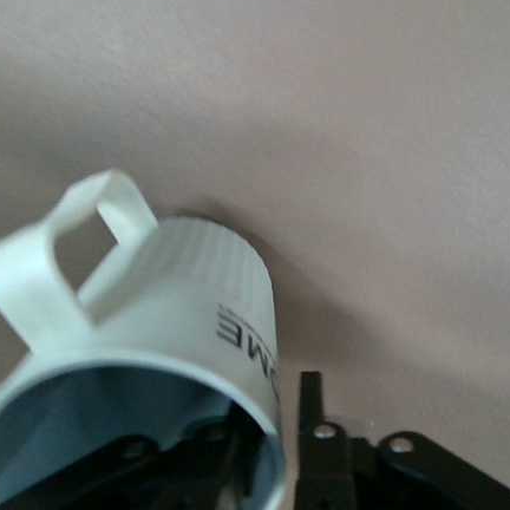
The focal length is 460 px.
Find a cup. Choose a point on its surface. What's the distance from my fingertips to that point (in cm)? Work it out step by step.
Where the fingertips would meet: pixel (282, 394), depth: about 16.4 cm
Cup: pixel (163, 339), depth: about 11.4 cm
Forward = object depth - fingertip depth = 11.4 - 16.4 = -5.0 cm
Right of the fingertips: about -2.7 cm
Down from the fingertips: about -3.2 cm
Total distance = sqrt(forward^2 + right^2 + down^2) = sqrt((-5.0)^2 + (-2.7)^2 + (-3.2)^2) = 6.5 cm
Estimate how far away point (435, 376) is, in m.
0.209
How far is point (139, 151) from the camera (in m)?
0.210
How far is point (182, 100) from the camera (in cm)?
20.5
